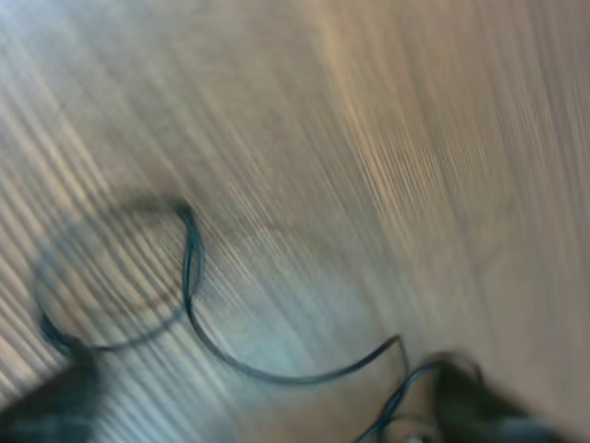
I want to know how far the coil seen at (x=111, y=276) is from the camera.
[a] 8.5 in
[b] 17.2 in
a
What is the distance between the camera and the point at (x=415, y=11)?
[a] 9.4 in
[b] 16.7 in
a
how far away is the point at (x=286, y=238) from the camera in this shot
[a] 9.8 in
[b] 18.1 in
a
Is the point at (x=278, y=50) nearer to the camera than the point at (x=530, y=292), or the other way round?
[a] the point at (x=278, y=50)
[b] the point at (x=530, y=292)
a
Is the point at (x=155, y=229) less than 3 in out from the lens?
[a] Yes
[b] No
b
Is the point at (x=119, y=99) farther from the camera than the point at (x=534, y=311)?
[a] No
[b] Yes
a
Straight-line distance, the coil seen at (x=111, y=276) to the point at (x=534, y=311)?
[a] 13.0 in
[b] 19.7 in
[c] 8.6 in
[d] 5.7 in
a
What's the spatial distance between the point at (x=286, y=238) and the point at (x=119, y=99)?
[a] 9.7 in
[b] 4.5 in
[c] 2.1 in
b
